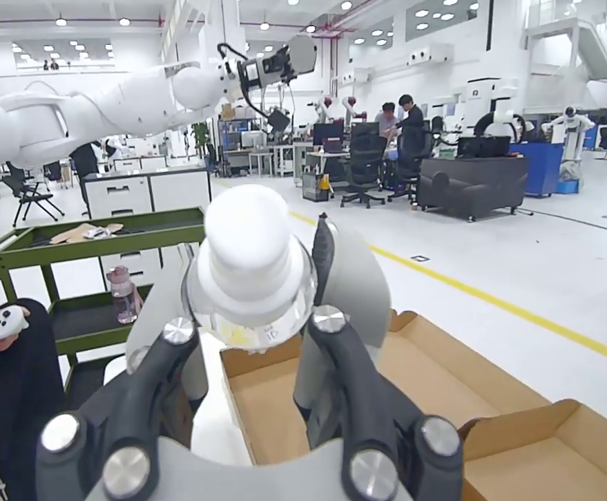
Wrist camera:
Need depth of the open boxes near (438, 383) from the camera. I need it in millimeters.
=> 582 mm
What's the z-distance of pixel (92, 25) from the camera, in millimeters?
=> 5693 mm
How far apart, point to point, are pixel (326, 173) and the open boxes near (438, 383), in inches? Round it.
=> 168 in
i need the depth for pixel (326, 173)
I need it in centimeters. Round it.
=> 463 cm
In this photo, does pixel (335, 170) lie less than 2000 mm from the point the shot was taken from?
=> no
